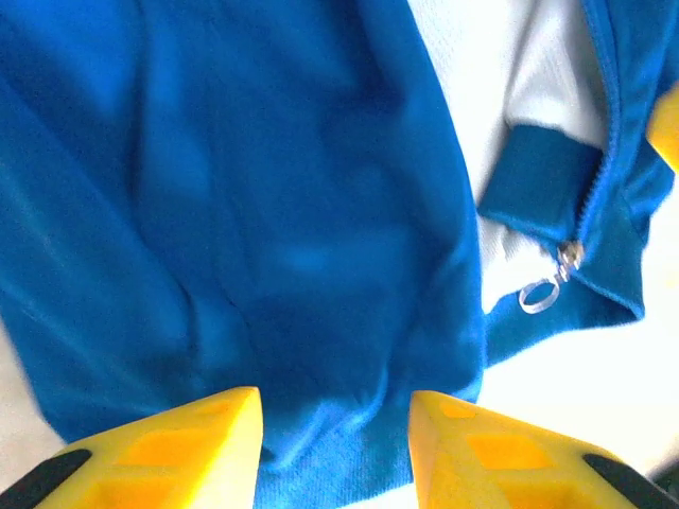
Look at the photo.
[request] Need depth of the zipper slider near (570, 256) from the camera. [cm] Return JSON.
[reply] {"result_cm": 19.7}
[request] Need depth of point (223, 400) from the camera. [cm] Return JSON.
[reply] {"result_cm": 8.3}
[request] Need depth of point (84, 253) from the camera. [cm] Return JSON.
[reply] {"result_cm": 10.4}
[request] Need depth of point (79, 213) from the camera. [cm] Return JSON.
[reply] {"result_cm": 10.2}
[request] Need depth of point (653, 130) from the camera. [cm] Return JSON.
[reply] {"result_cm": 13.9}
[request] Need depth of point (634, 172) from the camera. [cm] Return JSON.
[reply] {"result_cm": 19.7}
